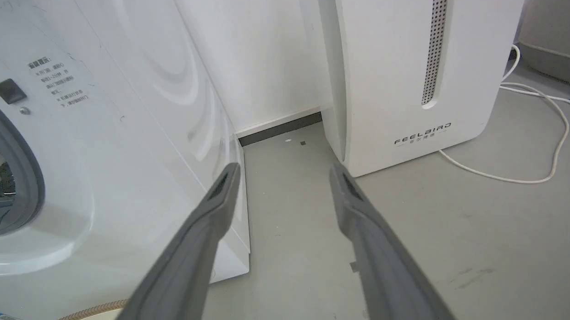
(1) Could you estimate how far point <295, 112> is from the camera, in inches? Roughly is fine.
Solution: Roughly 33 in.
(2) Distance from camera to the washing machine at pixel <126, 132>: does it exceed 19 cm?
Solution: Yes.
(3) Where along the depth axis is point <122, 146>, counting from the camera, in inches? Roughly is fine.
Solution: Approximately 10 in.
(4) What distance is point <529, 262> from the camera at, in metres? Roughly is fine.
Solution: 0.38 m, roughly.
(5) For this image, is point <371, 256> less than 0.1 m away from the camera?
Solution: Yes.
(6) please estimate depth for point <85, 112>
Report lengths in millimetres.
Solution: Approximately 217 mm.
